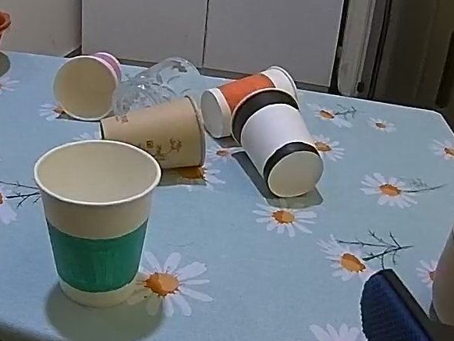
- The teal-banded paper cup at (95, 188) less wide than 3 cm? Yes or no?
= no
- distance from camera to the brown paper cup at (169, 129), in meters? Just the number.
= 0.430
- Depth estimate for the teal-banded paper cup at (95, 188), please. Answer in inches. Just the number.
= 12.3
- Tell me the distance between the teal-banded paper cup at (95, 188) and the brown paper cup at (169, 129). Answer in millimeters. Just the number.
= 135
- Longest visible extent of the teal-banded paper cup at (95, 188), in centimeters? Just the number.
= 10.6
